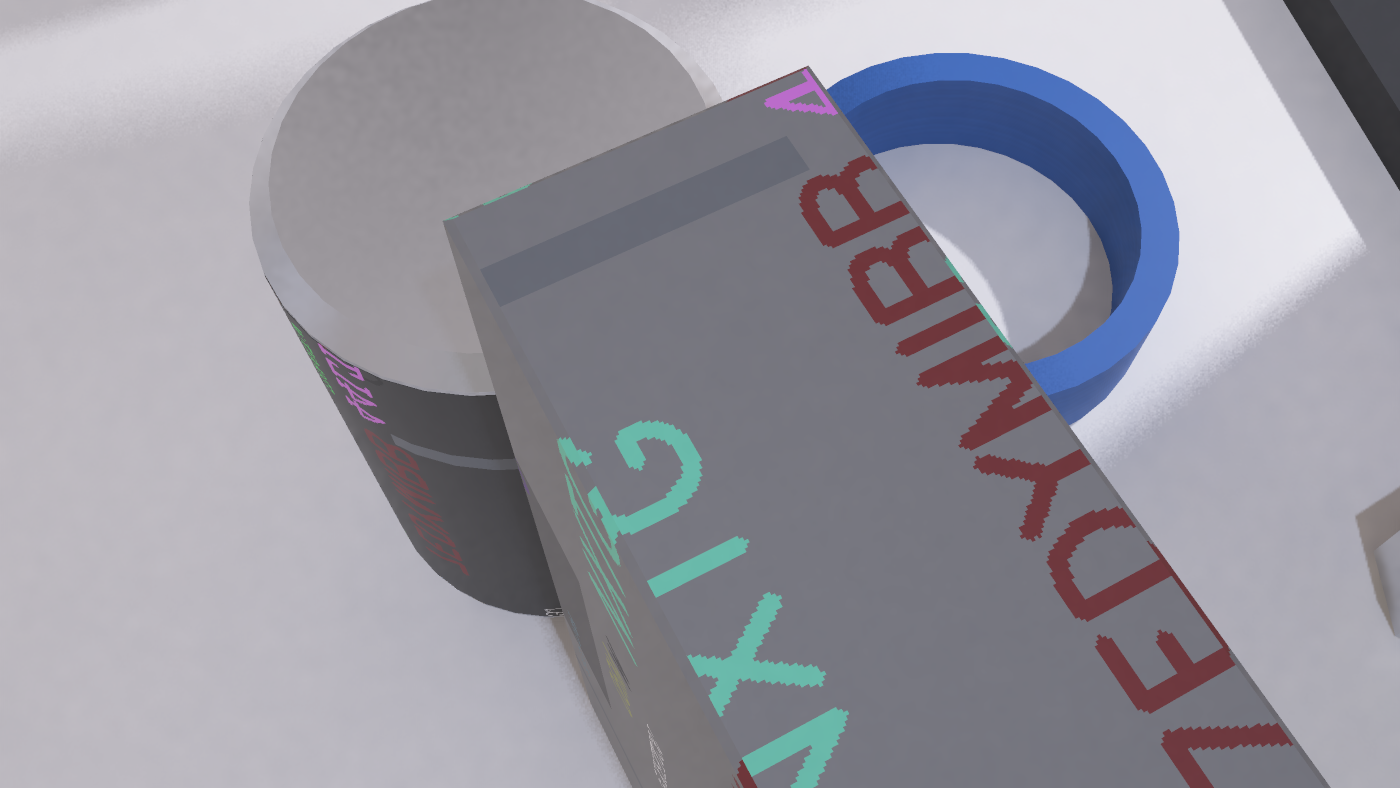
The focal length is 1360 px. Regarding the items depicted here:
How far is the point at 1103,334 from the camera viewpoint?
286mm

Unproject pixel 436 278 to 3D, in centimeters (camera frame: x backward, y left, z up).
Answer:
(-19.2, 3.7, 1.6)

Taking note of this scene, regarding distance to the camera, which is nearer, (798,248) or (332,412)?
(798,248)

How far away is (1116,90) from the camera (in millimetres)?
346

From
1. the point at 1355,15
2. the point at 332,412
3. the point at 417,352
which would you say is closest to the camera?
the point at 417,352

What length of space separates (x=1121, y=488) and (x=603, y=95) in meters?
0.154

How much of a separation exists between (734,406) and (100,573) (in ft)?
0.730

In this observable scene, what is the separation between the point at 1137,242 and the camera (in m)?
0.300

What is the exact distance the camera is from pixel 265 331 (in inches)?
12.40

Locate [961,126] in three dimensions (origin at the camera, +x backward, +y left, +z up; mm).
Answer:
(-332, -64, 65)

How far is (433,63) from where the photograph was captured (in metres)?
0.210

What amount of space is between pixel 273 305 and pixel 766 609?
0.241 metres

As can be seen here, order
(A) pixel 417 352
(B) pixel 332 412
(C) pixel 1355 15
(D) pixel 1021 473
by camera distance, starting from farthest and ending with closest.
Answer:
(C) pixel 1355 15, (B) pixel 332 412, (A) pixel 417 352, (D) pixel 1021 473

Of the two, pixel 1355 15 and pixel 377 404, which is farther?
pixel 1355 15

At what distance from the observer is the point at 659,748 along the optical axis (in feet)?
0.516

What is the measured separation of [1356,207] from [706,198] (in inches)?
10.34

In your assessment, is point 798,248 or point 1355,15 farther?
point 1355,15

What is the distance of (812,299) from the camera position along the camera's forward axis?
116 mm

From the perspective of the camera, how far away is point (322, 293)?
7.53 inches

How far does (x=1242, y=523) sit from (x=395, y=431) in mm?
185

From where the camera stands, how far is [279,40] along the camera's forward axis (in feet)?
1.163

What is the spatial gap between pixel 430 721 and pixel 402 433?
9.0cm

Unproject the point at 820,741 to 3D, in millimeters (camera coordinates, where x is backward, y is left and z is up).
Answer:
(-100, -9, -25)
